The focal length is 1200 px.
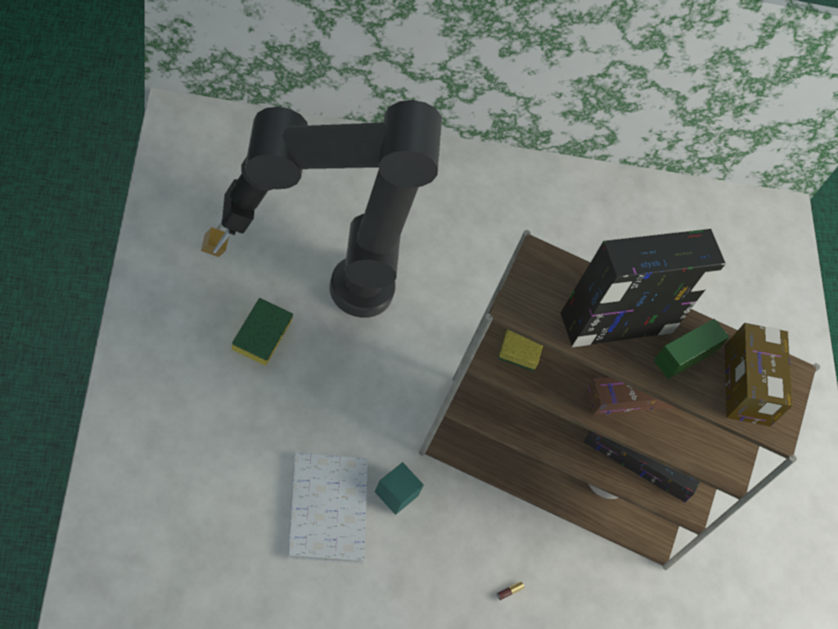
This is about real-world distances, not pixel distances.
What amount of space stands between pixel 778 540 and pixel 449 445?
64.8 centimetres

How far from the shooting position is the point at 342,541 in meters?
2.077

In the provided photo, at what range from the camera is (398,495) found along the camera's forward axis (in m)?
2.098

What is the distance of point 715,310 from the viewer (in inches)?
98.45

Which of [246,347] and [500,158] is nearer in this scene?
[246,347]

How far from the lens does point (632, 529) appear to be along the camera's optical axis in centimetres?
220.5

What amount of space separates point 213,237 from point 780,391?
1061mm

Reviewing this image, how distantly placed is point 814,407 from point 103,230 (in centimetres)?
191.8

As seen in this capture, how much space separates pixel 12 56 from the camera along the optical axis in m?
3.520

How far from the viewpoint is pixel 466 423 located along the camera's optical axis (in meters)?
2.059

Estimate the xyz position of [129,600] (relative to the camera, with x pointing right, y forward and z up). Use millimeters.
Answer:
(-475, 1975, -470)

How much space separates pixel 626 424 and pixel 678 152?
890 millimetres

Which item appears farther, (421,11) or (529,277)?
(421,11)

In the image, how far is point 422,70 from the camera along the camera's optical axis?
7.939 feet

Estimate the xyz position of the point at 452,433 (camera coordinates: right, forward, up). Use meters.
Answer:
(0.061, 2.230, -0.221)

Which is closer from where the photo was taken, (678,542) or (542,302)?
(542,302)

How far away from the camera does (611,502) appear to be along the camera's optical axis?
222.4 cm
